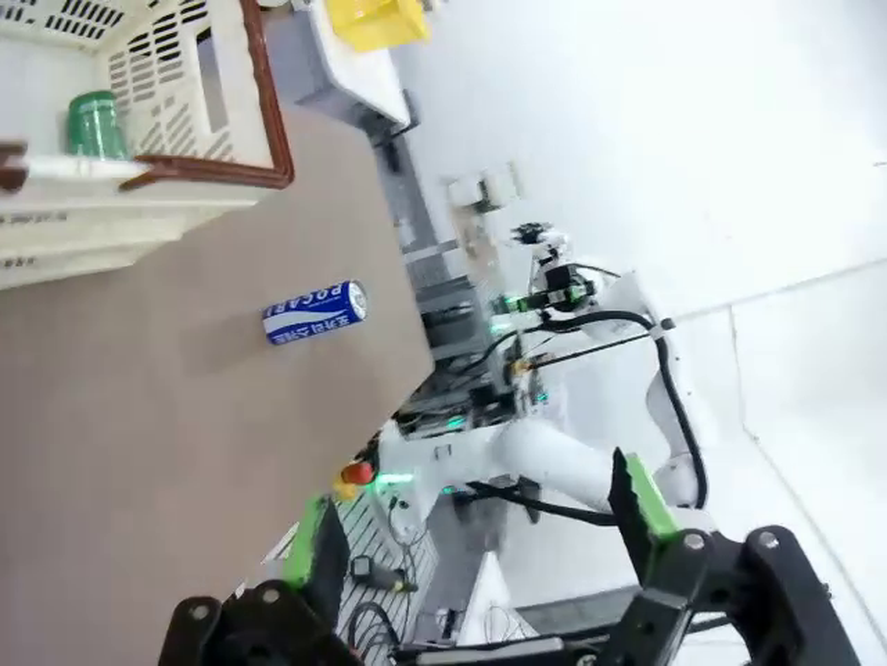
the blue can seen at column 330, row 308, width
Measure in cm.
5.0 cm

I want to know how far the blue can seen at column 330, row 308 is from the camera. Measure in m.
0.578 m

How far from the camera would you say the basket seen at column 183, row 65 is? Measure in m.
0.349 m

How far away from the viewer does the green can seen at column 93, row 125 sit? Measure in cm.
33.4 cm

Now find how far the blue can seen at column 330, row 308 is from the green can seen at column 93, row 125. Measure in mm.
334 mm

